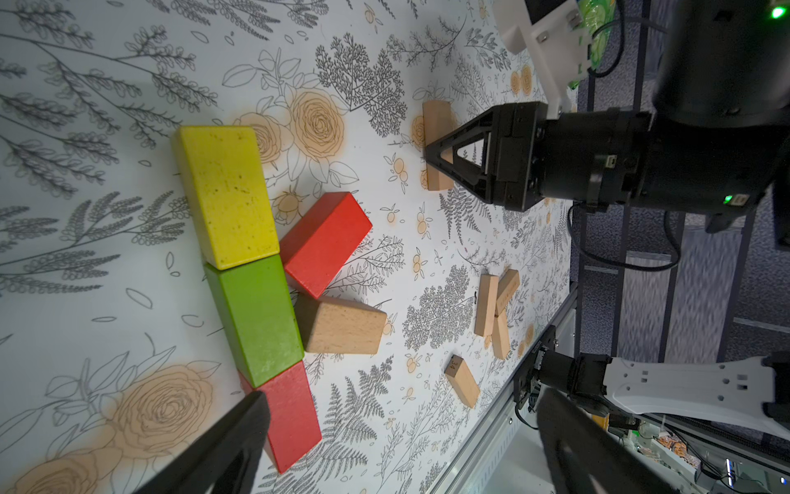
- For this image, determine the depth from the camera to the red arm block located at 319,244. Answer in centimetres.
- Roughly 16.2 cm from the viewpoint.
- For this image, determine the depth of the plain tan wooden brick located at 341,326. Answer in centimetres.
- Roughly 17.9 cm from the viewpoint.
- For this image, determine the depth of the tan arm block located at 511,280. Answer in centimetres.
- Roughly 40.6 cm from the viewpoint.
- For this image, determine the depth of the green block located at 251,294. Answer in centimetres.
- Roughly 13.7 cm from the viewpoint.
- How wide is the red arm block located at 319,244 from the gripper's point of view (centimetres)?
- I'd put it at 3.7 cm.
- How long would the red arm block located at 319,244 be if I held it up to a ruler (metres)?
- close to 0.060 m
